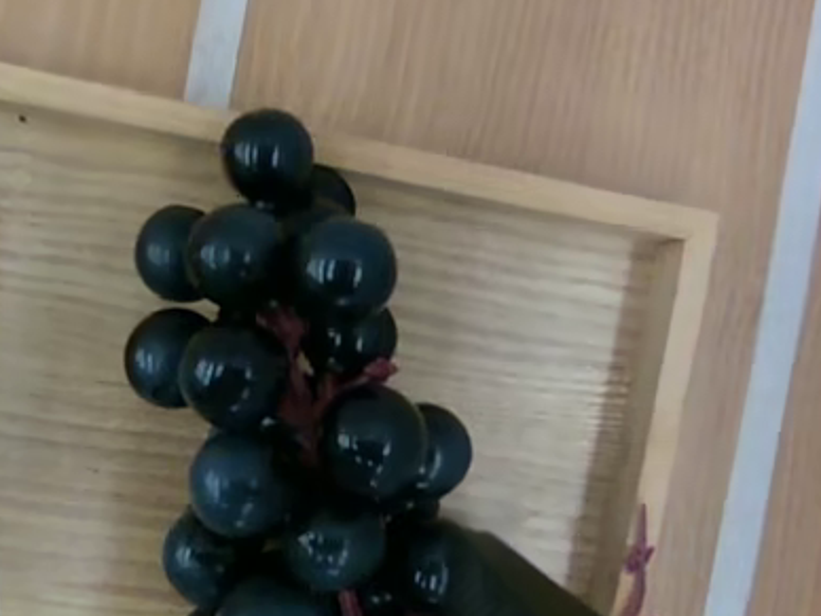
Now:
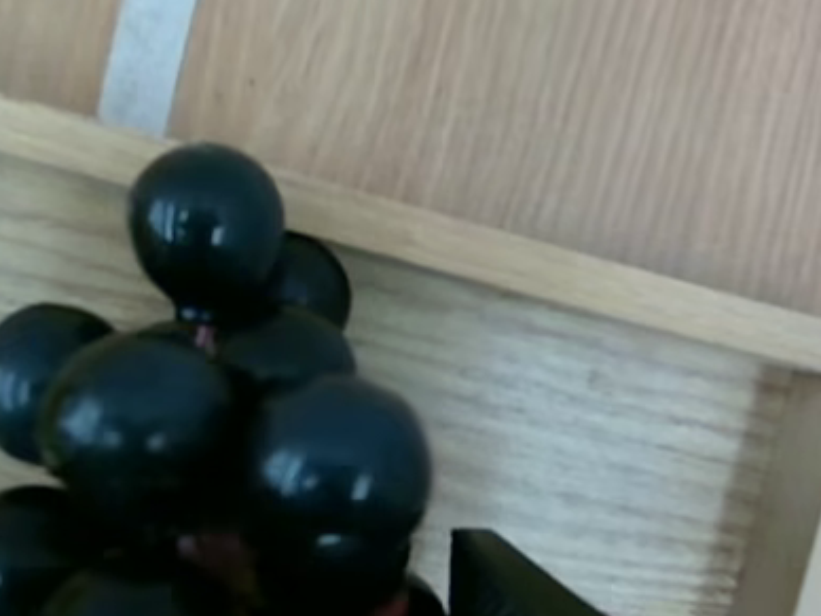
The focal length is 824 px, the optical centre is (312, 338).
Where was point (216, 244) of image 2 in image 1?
[275, 165]
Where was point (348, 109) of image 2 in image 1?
[346, 89]
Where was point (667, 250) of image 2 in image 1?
[568, 170]
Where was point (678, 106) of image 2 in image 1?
[568, 72]
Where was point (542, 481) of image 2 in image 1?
[489, 325]
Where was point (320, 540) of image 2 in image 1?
[337, 300]
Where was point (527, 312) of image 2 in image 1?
[472, 213]
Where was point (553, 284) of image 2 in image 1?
[480, 187]
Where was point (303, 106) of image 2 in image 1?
[317, 89]
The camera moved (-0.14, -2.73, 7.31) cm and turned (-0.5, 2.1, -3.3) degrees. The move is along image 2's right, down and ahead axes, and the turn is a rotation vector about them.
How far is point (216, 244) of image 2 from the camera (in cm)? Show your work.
Match in image 1: (275, 165)
Lens distortion: small
With the camera's turn undone = (275, 165) rotated by (0.5, -2.1, 3.3) degrees = (255, 154)
Shift in y = 154 - 244 = -90 px
Pixels from centre = 154 - 338 = -184 px
Depth = (focal length × move down - pixels from centre × move ahead) / shift = (824 × (-2.73) - (-184) × 7.31) / (-90) = (-2249.52 - (-1345.04)) / (-90) = -904.48 / (-90) = 10.0 cm
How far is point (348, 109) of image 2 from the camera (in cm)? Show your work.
Match in image 1: (346, 89)
Lens distortion: small
With the camera's turn undone = (346, 89) rotated by (0.5, -2.1, 3.3) degrees = (330, 83)
Shift in y = 83 - 109 = -26 px
Pixels from centre = 83 - 338 = -255 px
Depth = (focal length × move down - pixels from centre × move ahead) / shift = (824 × (-2.73) - (-255) × 7.31) / (-26) = (-2249.52 - (-1864.05)) / (-26) = -385.47 / (-26) = 14.8 cm
